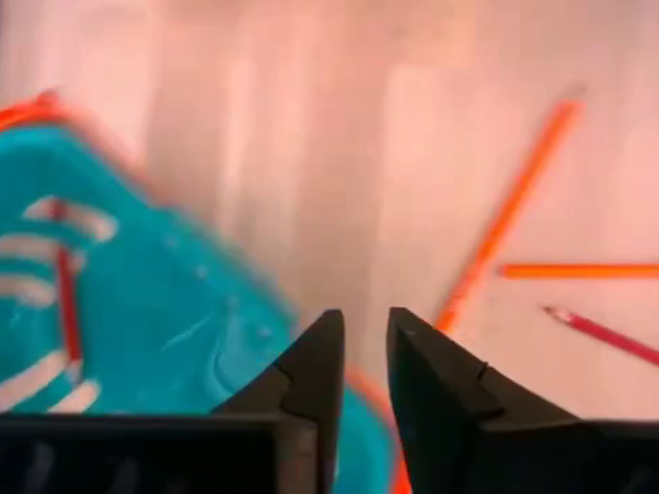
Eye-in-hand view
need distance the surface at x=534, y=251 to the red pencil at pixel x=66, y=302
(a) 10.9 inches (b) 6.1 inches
(a)
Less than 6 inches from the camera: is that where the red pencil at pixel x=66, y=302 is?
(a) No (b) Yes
(a)
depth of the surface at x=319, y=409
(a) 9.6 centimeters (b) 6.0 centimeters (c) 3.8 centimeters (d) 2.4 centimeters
(b)
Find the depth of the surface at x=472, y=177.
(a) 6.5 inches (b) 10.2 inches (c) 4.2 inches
(b)
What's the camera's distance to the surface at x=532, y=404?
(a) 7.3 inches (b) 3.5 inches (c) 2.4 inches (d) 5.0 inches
(c)
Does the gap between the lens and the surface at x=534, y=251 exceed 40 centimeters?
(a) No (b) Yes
(a)
